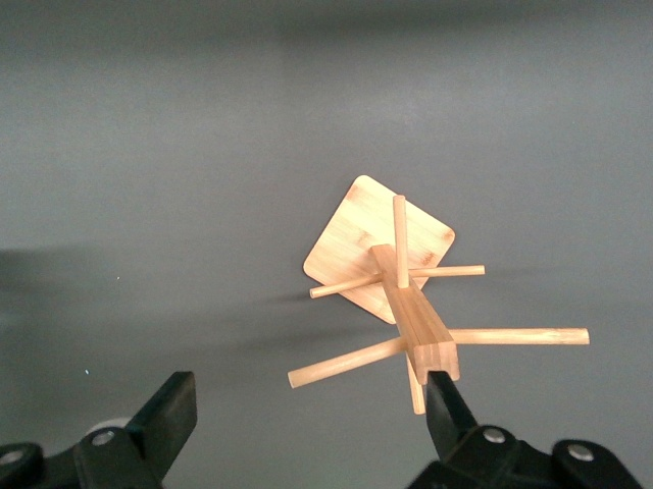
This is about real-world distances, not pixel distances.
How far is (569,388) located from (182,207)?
0.641 meters

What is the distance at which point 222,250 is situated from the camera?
1.881 feet

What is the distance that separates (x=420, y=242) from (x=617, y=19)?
393mm

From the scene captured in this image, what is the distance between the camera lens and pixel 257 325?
0.589 m

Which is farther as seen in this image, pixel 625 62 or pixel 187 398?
pixel 625 62

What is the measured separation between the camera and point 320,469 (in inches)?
24.52

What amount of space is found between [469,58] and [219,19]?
0.342m

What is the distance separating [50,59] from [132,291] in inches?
13.41

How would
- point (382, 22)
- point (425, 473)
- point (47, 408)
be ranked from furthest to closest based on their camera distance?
point (47, 408) → point (382, 22) → point (425, 473)

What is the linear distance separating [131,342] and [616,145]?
2.494ft

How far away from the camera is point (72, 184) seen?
562 mm

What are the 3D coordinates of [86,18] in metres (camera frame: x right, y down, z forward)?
(-0.329, -0.308, 0.530)

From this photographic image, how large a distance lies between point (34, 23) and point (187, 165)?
0.274 metres

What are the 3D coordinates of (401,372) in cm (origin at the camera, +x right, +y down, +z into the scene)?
(10.9, 19.2, 59.8)

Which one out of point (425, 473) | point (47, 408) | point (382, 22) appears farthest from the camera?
point (47, 408)

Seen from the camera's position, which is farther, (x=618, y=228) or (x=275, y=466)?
(x=275, y=466)

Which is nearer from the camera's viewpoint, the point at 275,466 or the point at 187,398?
the point at 187,398

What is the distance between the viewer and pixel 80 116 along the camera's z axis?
1.799 feet

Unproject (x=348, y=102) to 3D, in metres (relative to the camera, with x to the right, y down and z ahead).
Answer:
(0.026, -0.198, 0.542)

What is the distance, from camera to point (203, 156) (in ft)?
1.819

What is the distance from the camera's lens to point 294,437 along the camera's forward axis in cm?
61.5

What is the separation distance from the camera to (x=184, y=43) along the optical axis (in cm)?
53.3

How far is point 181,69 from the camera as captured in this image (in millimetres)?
538
